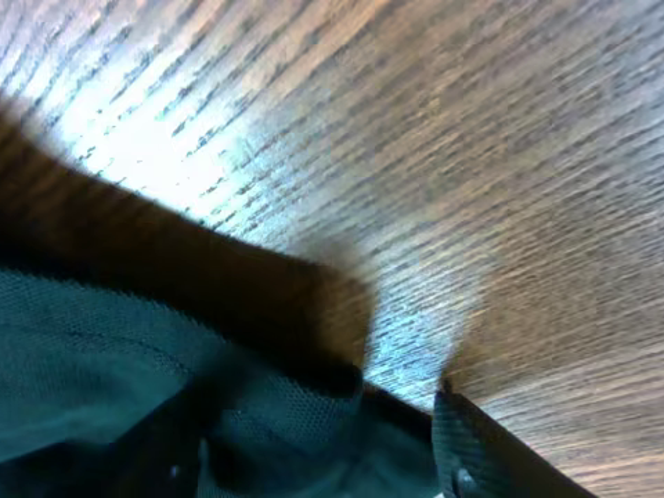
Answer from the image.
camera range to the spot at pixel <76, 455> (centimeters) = 12.4
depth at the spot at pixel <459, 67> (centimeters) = 6.5
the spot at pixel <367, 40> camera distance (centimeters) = 6.6
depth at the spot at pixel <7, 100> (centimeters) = 8.4
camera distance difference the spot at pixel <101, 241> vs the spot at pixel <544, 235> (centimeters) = 2.2
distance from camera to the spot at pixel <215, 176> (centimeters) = 8.2
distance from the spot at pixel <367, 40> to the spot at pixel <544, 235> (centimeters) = 4.2
